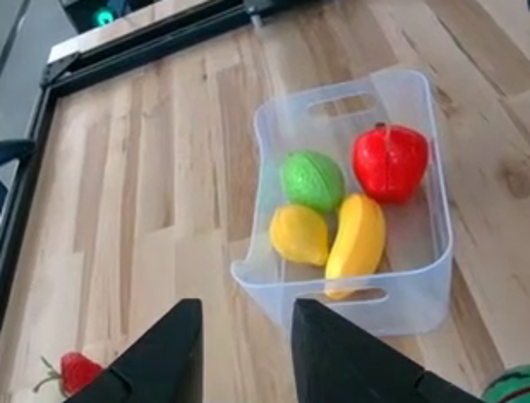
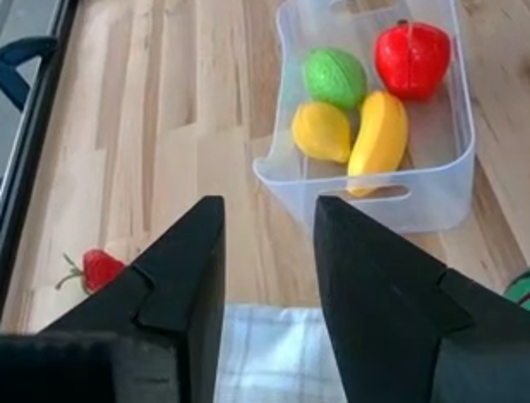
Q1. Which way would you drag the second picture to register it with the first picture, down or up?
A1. down

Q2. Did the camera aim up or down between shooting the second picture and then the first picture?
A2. up

